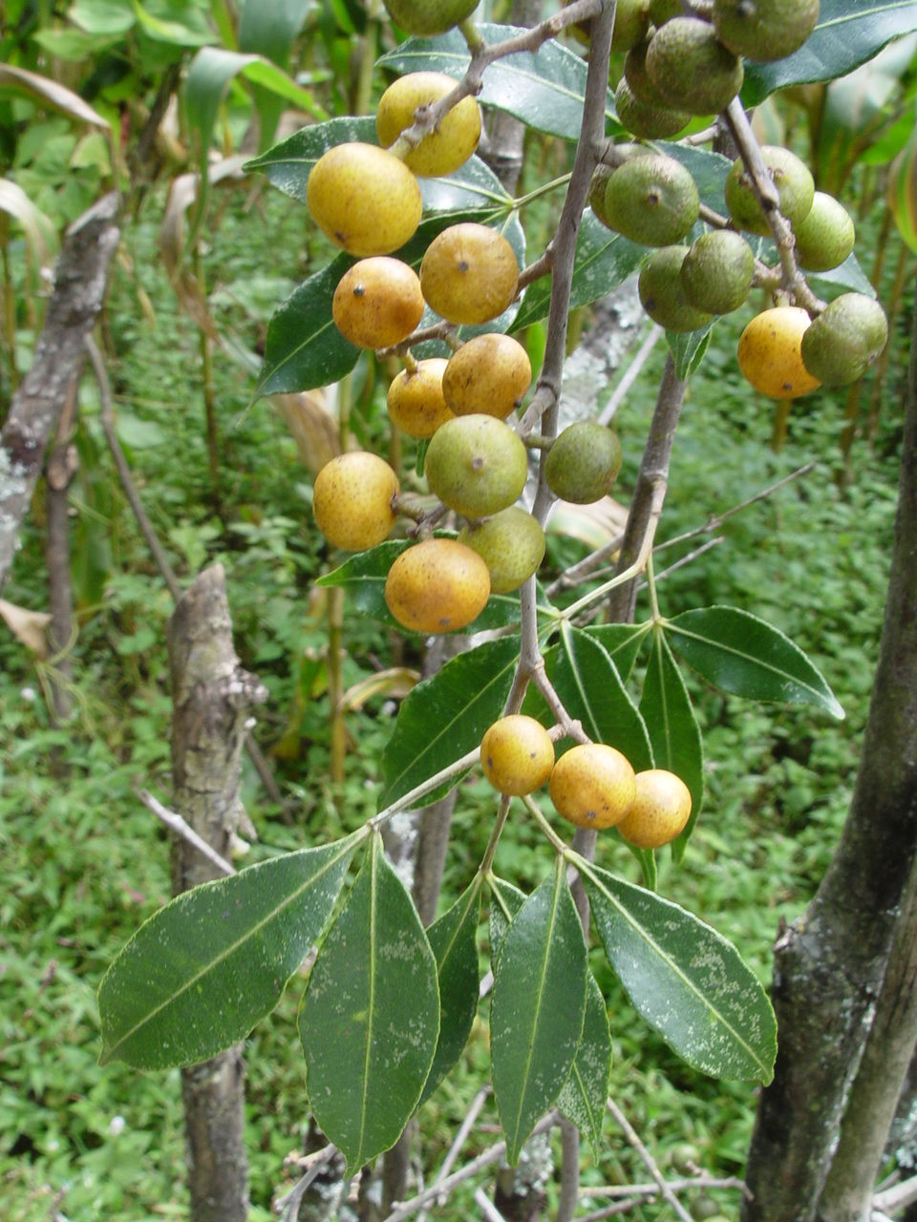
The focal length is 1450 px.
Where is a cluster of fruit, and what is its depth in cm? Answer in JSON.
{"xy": [586, 782], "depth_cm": 31.1}
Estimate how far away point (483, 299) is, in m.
0.28
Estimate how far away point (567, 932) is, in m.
0.35
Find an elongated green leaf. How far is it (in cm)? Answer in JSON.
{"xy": [371, 1017], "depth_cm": 33.4}
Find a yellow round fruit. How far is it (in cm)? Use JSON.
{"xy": [363, 199], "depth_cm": 27.4}
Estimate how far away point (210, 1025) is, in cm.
33.9
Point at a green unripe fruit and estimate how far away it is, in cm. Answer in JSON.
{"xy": [476, 465], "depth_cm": 27.3}
